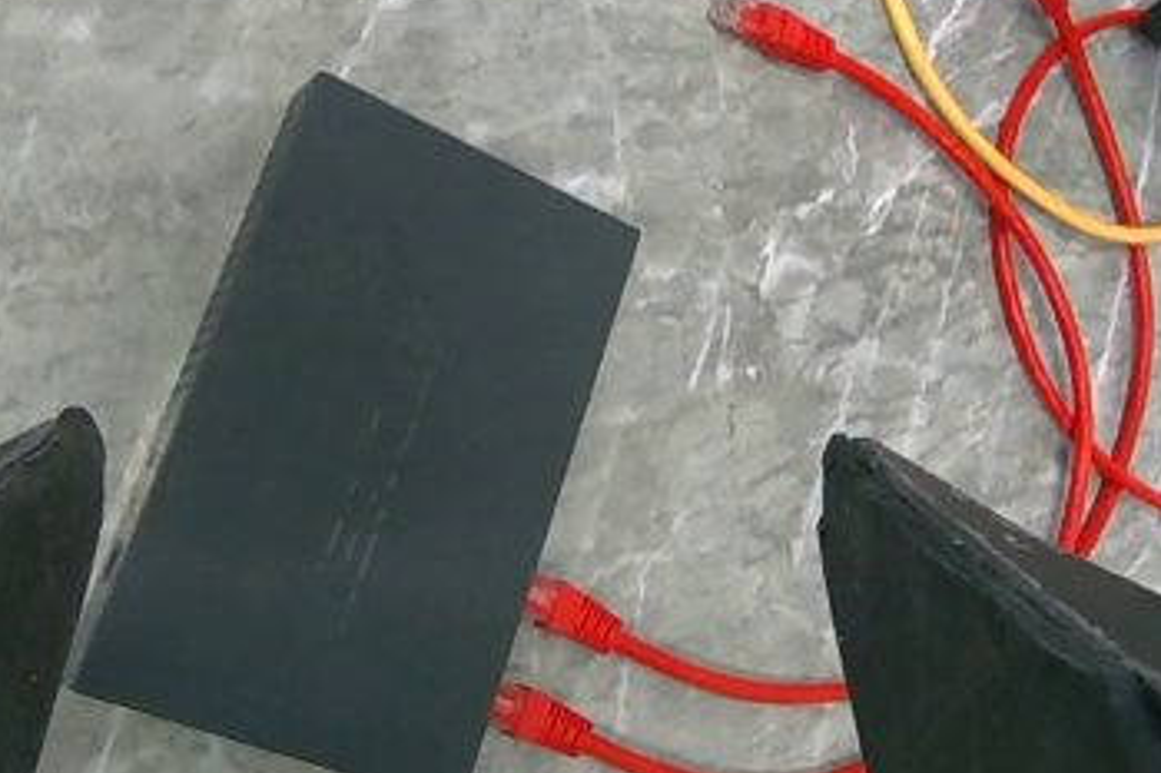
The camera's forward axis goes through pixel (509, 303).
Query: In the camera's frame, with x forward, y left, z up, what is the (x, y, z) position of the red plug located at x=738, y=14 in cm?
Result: (40.4, -7.1, 9.0)
